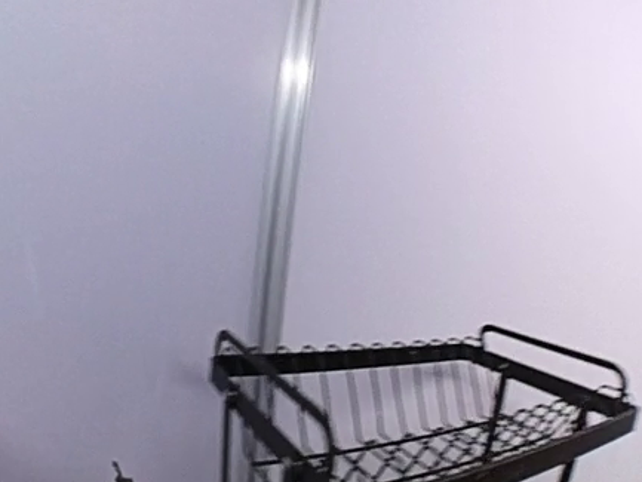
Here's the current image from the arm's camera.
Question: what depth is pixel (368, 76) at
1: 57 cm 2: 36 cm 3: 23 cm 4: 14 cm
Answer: 1

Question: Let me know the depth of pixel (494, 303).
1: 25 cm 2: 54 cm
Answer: 2

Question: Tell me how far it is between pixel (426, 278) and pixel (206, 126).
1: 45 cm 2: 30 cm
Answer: 2

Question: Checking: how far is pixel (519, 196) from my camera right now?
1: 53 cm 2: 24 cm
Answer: 1

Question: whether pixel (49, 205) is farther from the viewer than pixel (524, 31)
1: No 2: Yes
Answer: 1

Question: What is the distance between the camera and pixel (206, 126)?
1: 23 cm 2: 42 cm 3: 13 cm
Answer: 2

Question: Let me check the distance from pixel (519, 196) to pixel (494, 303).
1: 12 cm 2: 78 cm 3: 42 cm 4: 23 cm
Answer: 1

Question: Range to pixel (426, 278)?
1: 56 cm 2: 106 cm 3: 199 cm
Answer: 1

